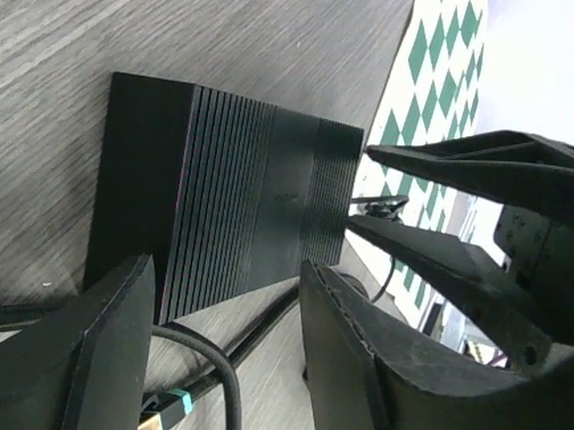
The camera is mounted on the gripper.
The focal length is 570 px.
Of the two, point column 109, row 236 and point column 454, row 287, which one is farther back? point column 454, row 287
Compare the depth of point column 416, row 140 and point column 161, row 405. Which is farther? point column 416, row 140
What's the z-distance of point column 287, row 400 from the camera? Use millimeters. about 336 mm
